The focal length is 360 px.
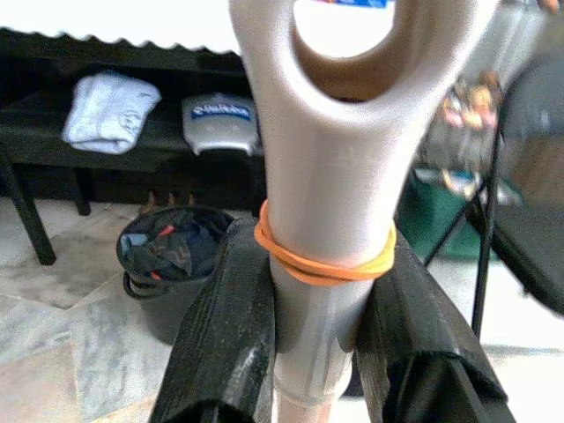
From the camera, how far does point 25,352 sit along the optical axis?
2.801 feet

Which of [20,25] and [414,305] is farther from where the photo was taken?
[20,25]

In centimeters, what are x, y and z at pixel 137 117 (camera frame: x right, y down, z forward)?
(-33.6, -21.5, 81.8)

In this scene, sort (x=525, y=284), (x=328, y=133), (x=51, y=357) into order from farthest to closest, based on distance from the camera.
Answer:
(x=51, y=357) → (x=525, y=284) → (x=328, y=133)

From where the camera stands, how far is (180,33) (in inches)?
29.52

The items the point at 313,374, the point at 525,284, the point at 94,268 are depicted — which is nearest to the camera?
the point at 313,374

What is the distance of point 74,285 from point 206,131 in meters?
0.596

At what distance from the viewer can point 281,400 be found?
100mm

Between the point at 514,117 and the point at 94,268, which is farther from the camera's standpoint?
the point at 94,268

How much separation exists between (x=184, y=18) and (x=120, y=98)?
0.782 ft

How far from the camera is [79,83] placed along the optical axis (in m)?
0.830

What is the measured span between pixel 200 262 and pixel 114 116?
0.374 meters

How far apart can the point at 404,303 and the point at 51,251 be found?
120.9 centimetres

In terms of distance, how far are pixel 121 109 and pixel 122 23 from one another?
177 mm

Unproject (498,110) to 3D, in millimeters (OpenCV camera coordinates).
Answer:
(461, -220, 776)

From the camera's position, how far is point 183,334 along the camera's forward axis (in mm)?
62

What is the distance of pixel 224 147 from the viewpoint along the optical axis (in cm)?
80.0

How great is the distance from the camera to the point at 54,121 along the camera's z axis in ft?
2.747

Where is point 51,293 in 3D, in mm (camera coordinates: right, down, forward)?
(-639, 221, 980)

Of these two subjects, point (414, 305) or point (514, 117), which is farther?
point (514, 117)

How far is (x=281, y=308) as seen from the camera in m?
0.072

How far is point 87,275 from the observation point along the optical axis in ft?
3.404

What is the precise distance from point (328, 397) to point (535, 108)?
34.77 inches
